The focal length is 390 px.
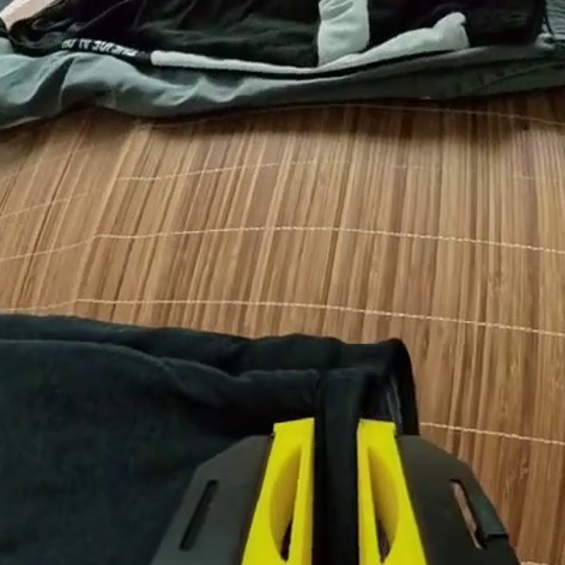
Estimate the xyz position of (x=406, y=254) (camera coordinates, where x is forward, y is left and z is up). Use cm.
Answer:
(26.5, -8.2, 2.2)

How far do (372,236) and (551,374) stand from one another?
0.15 meters

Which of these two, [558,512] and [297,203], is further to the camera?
[297,203]

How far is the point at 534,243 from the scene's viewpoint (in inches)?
9.48

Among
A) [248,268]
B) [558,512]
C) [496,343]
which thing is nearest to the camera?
[558,512]

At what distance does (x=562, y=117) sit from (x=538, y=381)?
0.23m

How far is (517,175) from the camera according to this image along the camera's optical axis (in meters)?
0.27

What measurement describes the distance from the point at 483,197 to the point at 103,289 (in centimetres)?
30.7

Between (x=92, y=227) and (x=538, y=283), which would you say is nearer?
(x=538, y=283)

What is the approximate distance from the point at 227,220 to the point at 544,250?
231 mm

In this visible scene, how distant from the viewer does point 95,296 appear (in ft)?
1.09

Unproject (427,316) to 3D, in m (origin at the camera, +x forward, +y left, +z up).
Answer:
(0.241, -0.091, -0.018)

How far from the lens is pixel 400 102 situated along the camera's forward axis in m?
0.33

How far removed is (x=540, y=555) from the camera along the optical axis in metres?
0.15

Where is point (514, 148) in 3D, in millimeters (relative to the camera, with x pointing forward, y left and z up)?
(279, -170, 118)

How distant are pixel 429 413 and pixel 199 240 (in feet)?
0.71

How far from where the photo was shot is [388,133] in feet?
1.04

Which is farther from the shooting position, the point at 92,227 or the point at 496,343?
the point at 92,227

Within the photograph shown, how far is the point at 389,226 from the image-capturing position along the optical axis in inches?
10.96

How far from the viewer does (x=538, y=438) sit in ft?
0.61

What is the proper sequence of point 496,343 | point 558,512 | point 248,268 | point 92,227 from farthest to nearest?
1. point 92,227
2. point 248,268
3. point 496,343
4. point 558,512

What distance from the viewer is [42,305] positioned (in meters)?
0.36

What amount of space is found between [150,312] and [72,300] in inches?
3.70
